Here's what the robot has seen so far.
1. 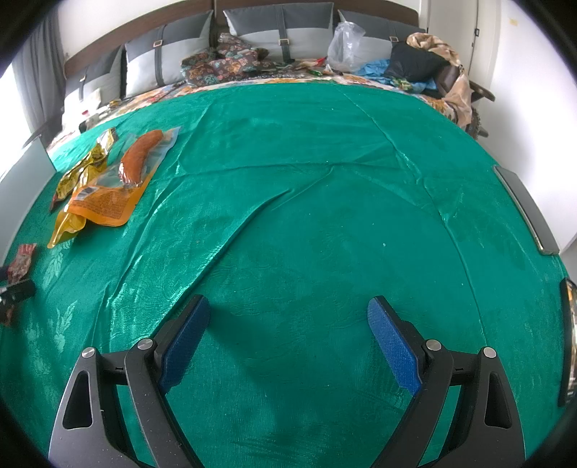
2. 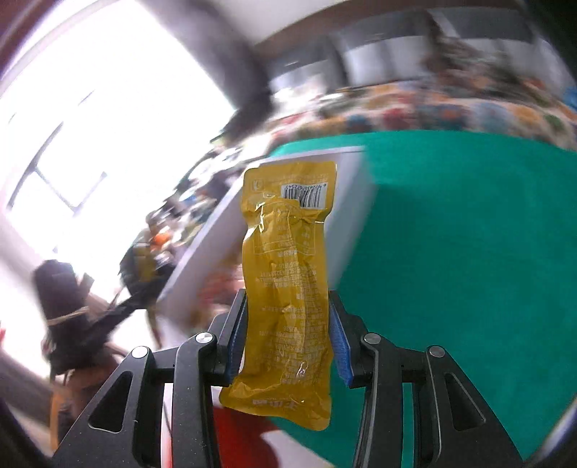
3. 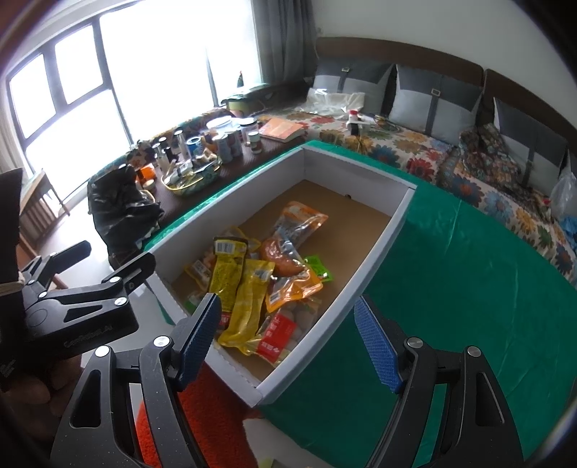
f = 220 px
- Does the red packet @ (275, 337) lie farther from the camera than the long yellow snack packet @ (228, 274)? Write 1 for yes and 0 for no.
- 0
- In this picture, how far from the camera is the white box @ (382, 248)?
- 309 mm or so.
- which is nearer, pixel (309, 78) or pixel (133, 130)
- Pixel (309, 78), by the look of it.
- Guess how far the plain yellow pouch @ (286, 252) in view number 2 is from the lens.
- It's 115 mm away.
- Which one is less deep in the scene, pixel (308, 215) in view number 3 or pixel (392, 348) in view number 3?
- Pixel (392, 348) in view number 3 is nearer the lens.
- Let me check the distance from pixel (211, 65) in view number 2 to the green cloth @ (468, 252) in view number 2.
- About 2009 mm apart.
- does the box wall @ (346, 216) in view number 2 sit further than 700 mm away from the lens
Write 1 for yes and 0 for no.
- 0
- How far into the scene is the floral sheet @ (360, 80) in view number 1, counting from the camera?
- Close to 781 mm.
